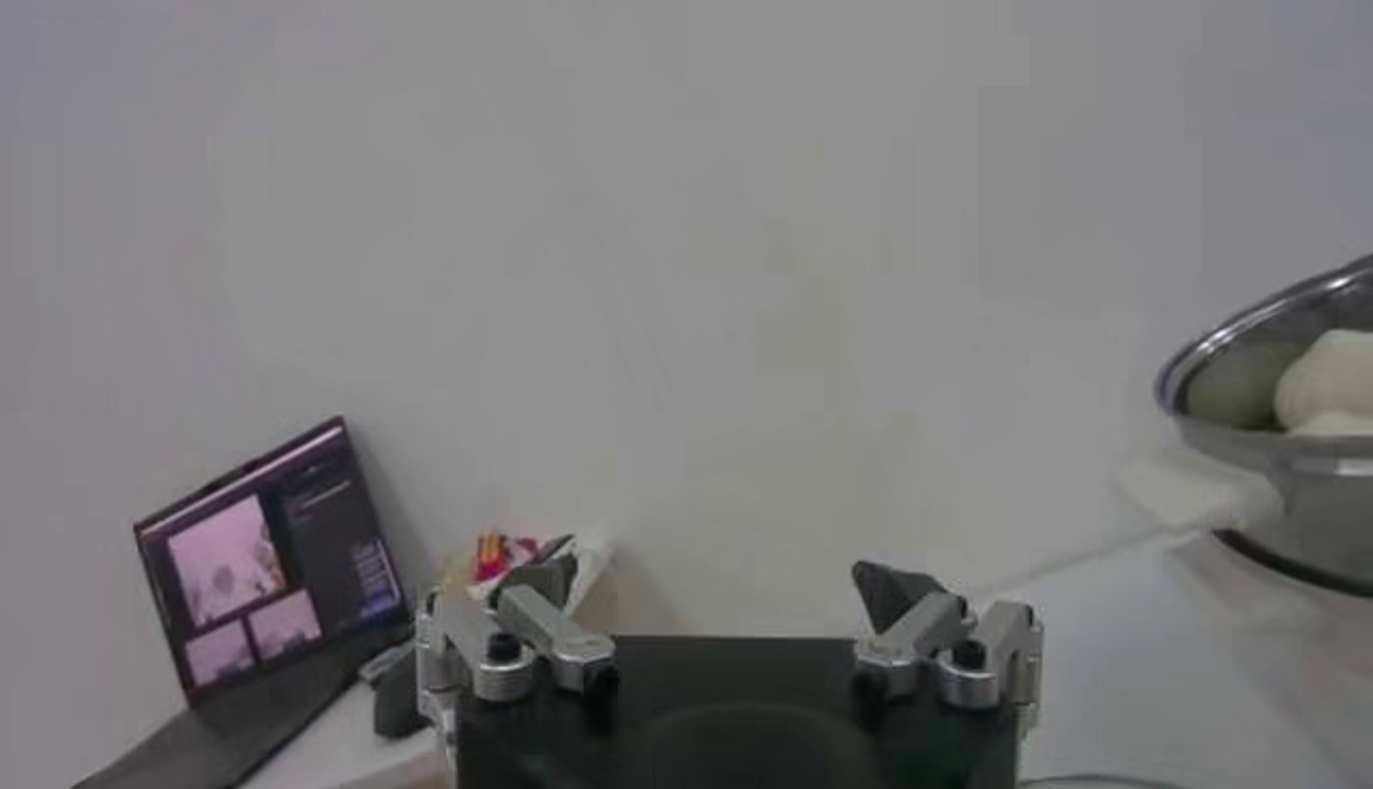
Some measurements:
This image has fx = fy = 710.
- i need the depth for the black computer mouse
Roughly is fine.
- 490 mm
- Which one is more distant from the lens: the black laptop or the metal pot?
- the black laptop
